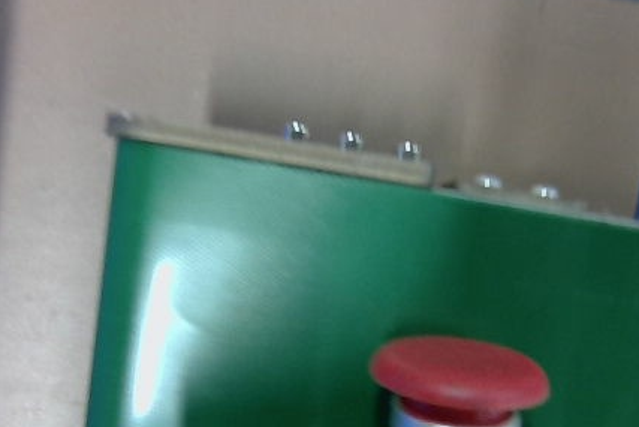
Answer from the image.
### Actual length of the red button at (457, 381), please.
I'd guess 4.4 cm.

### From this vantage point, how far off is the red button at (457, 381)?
Somewhere near 16.3 cm.

